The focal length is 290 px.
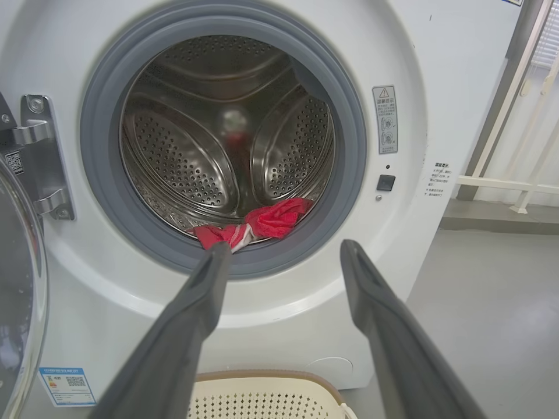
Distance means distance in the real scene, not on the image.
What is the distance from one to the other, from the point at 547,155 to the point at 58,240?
5.604ft

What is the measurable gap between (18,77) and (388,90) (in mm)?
382

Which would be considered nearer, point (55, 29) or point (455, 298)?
point (55, 29)

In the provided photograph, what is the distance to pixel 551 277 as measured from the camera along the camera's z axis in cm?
100.0

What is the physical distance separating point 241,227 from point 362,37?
31.3 centimetres

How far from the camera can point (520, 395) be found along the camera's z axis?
1.958ft

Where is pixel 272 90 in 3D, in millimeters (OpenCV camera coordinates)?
(-14, -249, 588)

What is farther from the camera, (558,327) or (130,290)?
(558,327)

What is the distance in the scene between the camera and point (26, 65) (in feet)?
0.843

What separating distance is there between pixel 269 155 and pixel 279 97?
0.438 ft

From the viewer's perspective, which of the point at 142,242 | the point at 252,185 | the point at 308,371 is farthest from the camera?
the point at 252,185

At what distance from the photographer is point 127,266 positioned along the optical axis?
14.95 inches

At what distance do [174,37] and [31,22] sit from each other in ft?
0.403

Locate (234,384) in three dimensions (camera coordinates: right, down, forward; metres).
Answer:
(-0.070, 0.276, 0.451)

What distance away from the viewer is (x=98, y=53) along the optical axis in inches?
10.45

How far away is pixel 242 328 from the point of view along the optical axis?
43.7 cm

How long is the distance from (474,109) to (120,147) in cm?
43.1

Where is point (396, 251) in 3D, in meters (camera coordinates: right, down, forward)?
(0.170, 0.061, 0.413)

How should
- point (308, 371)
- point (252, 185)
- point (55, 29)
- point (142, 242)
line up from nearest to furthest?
point (55, 29) < point (142, 242) < point (308, 371) < point (252, 185)

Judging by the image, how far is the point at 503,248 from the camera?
1159mm

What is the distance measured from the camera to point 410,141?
0.355 metres

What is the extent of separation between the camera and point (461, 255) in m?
1.098

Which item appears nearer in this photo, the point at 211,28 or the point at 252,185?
the point at 211,28
